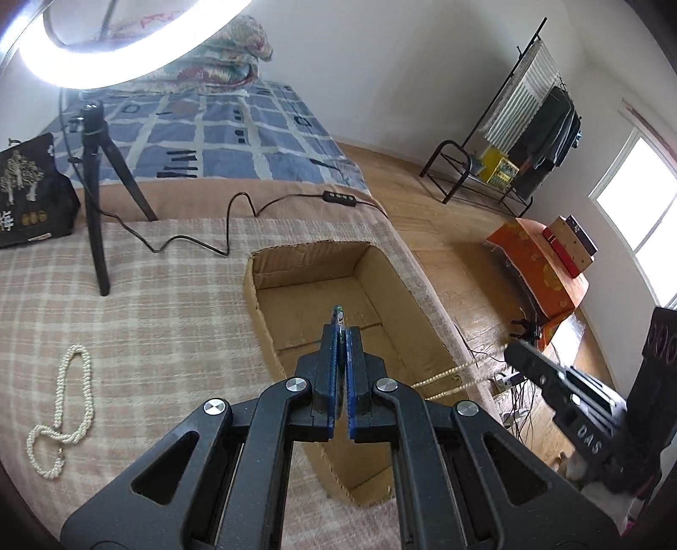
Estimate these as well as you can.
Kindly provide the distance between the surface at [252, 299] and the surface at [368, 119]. 167.7cm
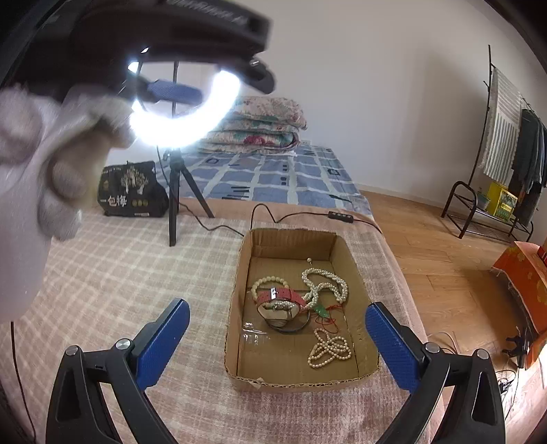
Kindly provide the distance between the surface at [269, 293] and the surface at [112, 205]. 52.1cm
